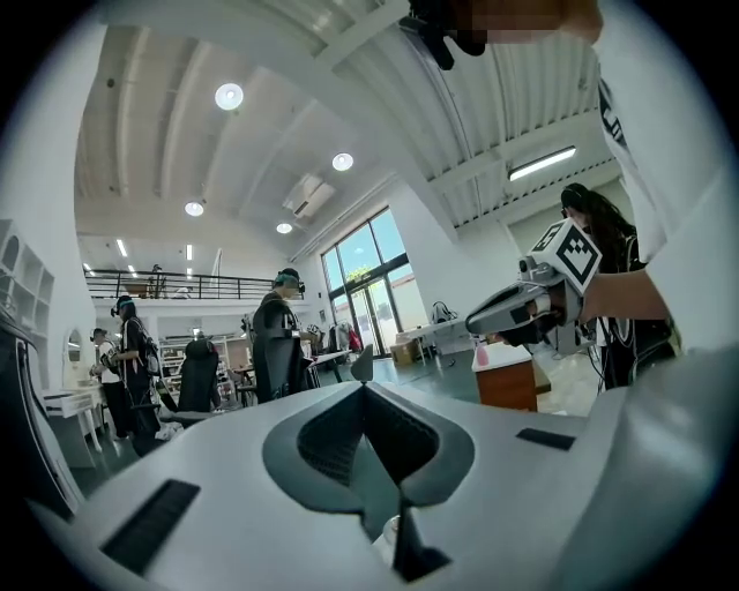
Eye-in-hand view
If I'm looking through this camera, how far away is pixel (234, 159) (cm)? 286.3 cm.
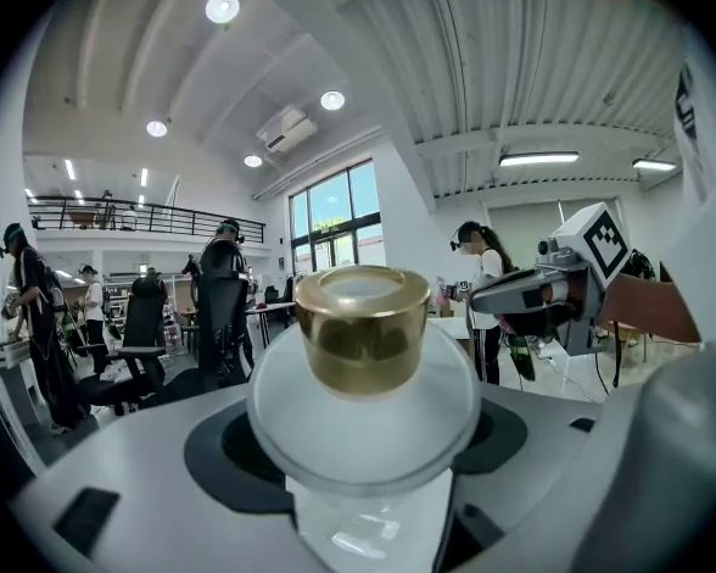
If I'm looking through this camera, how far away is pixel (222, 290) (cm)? 69.1 cm.
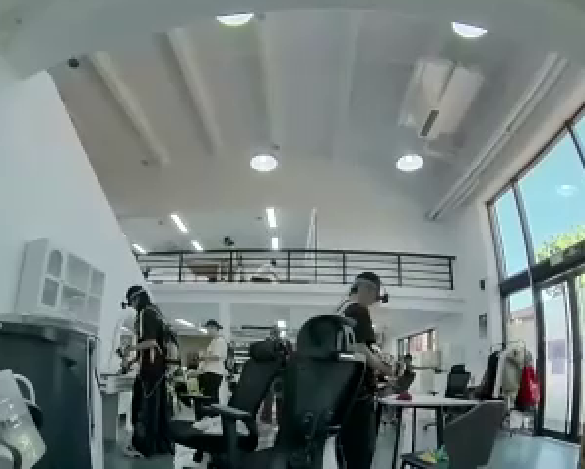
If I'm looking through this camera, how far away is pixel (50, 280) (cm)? 184.6 cm.
